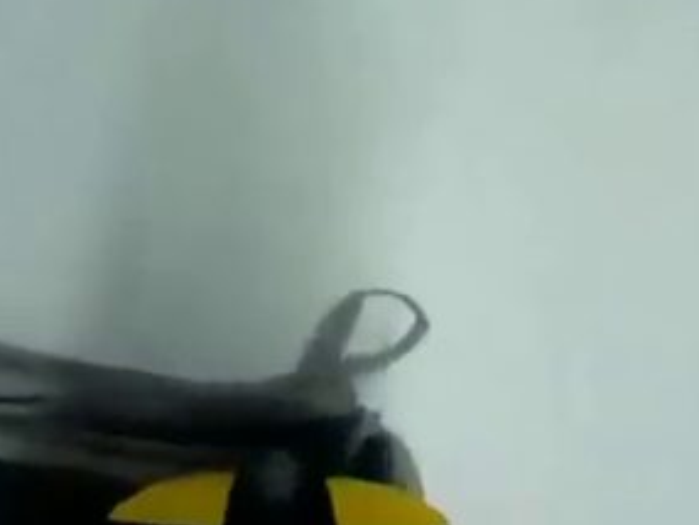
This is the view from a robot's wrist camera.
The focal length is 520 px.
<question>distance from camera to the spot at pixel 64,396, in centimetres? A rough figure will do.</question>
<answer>Roughly 14 cm.</answer>
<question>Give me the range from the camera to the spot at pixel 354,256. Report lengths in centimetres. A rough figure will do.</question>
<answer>Roughly 18 cm.</answer>
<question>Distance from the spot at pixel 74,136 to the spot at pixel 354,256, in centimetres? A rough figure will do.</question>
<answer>Roughly 13 cm.</answer>
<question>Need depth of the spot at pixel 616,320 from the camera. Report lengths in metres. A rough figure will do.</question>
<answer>Roughly 0.18 m.</answer>
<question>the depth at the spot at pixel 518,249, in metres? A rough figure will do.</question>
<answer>Roughly 0.19 m.</answer>
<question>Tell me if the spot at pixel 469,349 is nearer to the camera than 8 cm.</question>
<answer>Nope.</answer>
